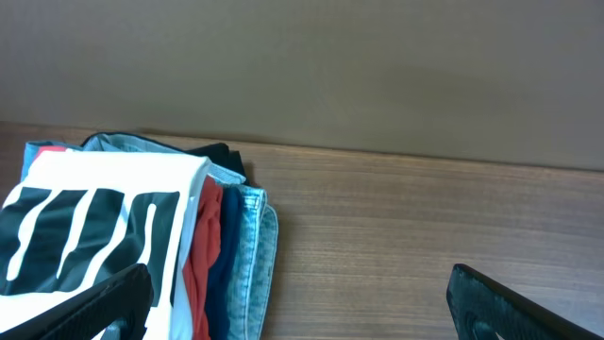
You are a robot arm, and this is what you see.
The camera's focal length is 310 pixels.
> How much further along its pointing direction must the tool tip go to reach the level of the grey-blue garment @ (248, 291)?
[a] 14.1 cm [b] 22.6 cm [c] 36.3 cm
a
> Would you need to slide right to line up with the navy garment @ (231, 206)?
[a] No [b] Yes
a
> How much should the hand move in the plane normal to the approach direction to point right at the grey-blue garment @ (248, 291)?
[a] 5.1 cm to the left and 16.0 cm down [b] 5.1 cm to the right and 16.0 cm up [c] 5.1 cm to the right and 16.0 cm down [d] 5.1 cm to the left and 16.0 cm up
a
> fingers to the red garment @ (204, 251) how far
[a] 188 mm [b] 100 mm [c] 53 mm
a
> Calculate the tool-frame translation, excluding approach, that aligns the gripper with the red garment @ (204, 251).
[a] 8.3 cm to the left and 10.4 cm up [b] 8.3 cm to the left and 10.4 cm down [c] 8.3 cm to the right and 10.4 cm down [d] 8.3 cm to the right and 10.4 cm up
b
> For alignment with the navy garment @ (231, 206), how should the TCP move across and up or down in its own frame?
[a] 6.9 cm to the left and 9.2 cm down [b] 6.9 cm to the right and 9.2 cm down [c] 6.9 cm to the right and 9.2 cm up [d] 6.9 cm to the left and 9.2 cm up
a
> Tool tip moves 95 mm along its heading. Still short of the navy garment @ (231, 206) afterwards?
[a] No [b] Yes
b
